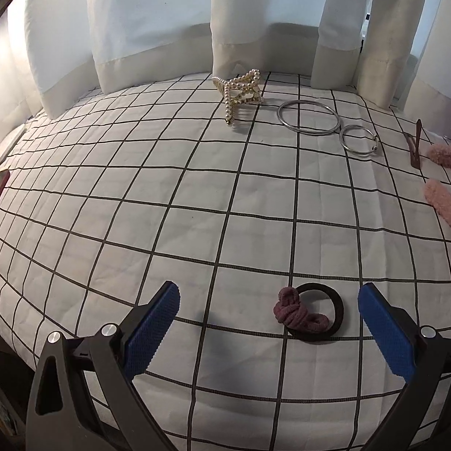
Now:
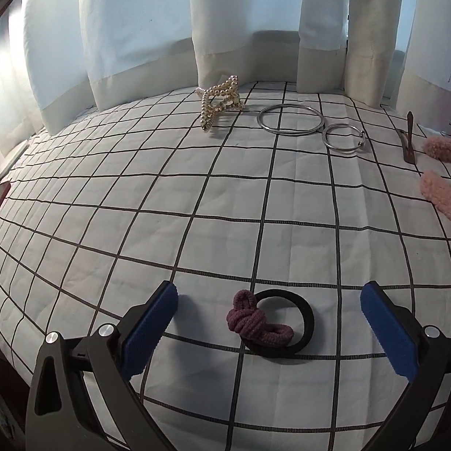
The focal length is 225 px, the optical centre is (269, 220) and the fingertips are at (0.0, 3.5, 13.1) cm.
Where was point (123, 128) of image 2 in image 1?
[136, 115]
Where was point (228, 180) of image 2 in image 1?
[259, 178]
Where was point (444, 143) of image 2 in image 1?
[447, 151]
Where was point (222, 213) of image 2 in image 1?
[257, 212]
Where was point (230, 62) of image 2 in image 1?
[248, 53]
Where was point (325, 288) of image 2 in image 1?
[350, 281]
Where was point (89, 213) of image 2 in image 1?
[112, 206]
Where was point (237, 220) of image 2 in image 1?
[271, 219]
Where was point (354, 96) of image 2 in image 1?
[365, 95]
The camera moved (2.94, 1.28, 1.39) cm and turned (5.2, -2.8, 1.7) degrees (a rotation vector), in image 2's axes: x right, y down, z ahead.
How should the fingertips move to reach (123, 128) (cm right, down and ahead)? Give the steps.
In image 1: (136, 115)
Lens distortion: too large to triangulate
Depth by eye ~ 23.0 cm
Right of the camera ~ -19.0 cm
Down from the camera ~ -12.0 cm
Offset = (right, down, depth) - fingertips = (-19.0, -12.0, 23.0) - (0.0, 3.5, 13.1) = (-19.0, -15.5, 9.9) cm
Between the fingers? no
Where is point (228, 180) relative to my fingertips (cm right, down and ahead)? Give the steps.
In image 1: (259, 178)
Lens distortion: small
Without the rotation = (259, 178) rotated by (-5.2, 2.8, -1.7) degrees = (269, 199)
Parallax in x = 269 - 228 = 41 px
Pixels from centre = 269 - 269 = 0 px
Depth = (focal length * move right - pixels from centre * move ahead) / parallax = (225 * 2.94 - 0 * 1.39) / 41 = (661.5 - 0) / 41 = 661.5 / 41 = 16.1 cm
Right of the camera ~ -3.0 cm
Down from the camera ~ -3.0 cm
Offset = (right, down, depth) - fingertips = (-3.0, -3.0, 16.1) - (0.0, 3.5, 13.1) = (-3.0, -6.5, 3.0) cm
Between the fingers? no
